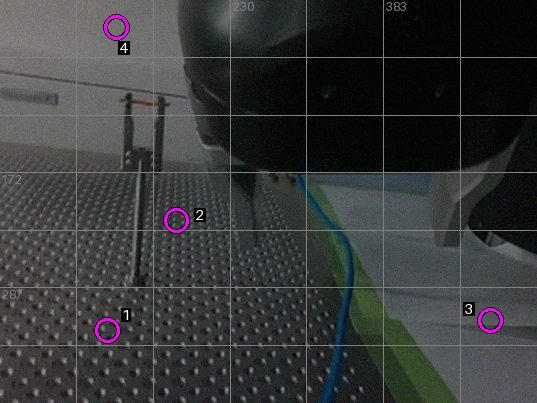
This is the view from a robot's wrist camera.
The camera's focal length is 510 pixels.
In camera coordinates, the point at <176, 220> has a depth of 62.2 cm.
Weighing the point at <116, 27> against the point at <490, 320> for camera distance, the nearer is the point at <490, 320>.
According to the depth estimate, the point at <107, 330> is 40.1 cm from the camera.
